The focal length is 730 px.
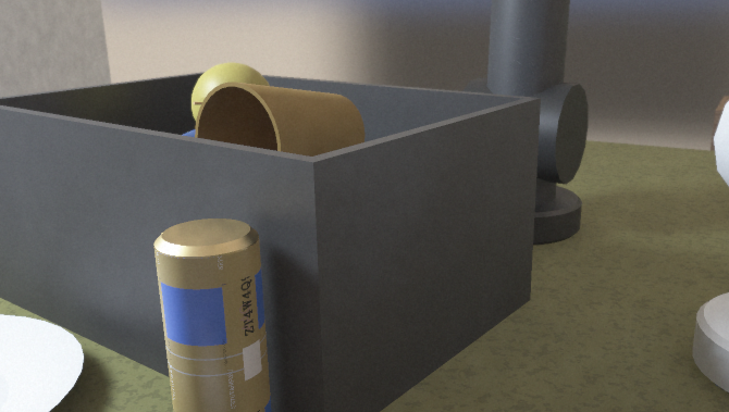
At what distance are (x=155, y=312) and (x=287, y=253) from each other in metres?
0.146

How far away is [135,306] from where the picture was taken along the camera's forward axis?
0.507 m

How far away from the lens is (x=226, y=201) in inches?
16.46

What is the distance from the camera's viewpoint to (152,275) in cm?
48.4

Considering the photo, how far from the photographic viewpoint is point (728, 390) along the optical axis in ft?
1.500

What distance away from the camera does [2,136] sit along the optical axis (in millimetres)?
567

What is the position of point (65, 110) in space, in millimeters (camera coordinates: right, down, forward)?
(-265, -85, 657)

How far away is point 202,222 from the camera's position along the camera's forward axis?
0.396 metres

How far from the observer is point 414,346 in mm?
474

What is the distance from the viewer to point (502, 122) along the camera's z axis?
51.9 cm

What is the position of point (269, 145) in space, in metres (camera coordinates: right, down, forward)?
(-0.075, -0.048, 0.580)

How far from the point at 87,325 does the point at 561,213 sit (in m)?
0.455

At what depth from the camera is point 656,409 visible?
0.448 meters

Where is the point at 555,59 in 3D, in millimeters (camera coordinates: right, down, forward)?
(189, -145, 721)

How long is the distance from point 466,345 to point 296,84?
31.3 centimetres
